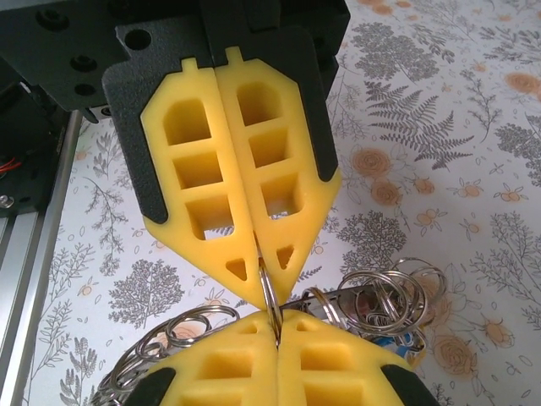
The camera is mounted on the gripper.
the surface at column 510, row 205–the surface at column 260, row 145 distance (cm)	31.4
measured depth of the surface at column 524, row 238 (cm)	28.5
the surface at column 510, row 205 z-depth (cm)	30.4
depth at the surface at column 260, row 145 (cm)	8.7
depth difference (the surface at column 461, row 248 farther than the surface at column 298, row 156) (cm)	19.8
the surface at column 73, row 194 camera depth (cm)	34.4
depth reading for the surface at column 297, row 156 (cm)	8.6
